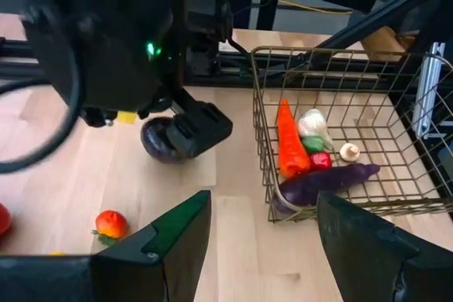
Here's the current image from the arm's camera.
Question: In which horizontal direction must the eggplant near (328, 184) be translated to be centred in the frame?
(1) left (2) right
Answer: 1

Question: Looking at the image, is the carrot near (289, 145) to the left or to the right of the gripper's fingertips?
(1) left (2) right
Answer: 2

